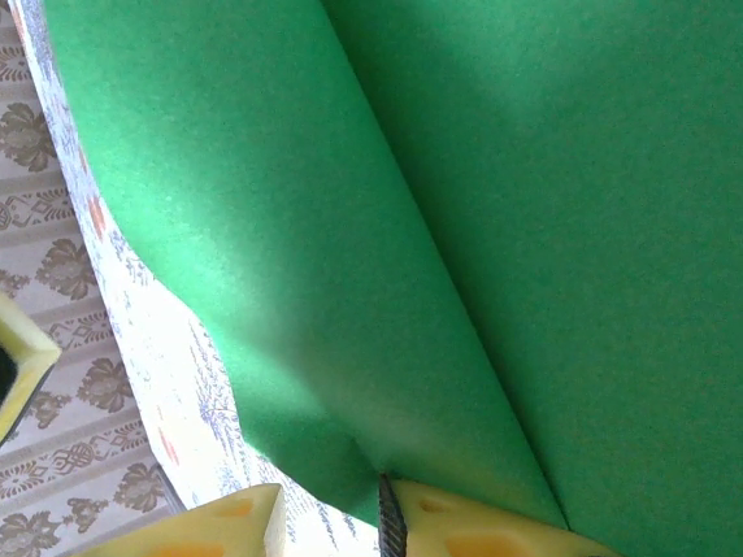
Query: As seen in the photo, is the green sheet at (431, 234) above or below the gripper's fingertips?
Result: Above.
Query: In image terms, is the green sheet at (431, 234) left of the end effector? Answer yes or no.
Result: No.
